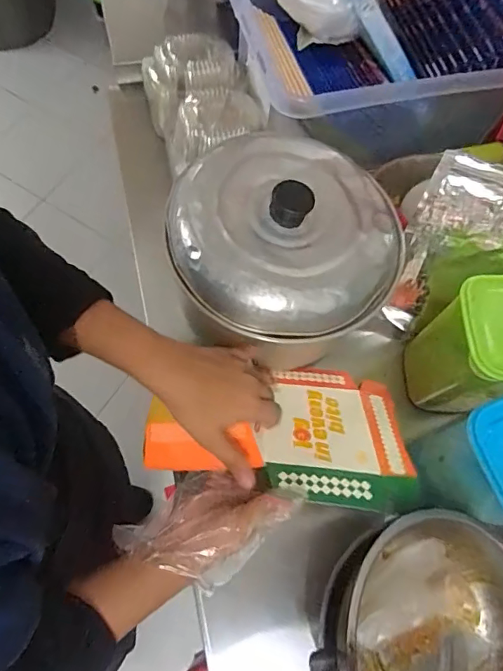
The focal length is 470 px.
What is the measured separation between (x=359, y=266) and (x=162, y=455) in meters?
0.242

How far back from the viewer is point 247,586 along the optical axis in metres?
0.691

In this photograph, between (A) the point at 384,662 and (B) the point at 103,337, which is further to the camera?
(A) the point at 384,662

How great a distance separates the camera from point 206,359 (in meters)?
0.374

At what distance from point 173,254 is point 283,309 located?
0.369 feet

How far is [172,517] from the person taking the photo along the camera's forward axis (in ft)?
1.343

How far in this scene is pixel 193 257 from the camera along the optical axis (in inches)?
15.91

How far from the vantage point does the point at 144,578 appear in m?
0.376

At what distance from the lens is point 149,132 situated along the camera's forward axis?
694 millimetres

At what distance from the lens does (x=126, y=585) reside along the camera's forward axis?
0.367 meters

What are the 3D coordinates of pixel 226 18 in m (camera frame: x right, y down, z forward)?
(-0.042, -0.517, 0.751)

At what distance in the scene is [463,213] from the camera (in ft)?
1.455

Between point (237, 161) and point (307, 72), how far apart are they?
0.235 meters

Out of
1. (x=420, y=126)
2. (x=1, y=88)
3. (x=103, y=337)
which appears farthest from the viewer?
(x=1, y=88)

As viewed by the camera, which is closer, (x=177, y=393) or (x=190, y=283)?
(x=177, y=393)

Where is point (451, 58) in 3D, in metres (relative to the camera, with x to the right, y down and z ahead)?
(0.233, -0.326, 0.559)

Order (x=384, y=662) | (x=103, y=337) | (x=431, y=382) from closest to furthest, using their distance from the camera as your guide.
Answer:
(x=103, y=337), (x=384, y=662), (x=431, y=382)

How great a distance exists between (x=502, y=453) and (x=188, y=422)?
24.5 centimetres

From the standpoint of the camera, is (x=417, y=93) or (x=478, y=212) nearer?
(x=478, y=212)

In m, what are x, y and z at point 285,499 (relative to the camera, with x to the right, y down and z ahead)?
(0.027, 0.133, 0.386)

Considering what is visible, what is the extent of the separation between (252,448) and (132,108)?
54.9 cm

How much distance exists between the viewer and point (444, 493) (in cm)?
42.6

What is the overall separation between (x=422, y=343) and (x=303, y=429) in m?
0.175
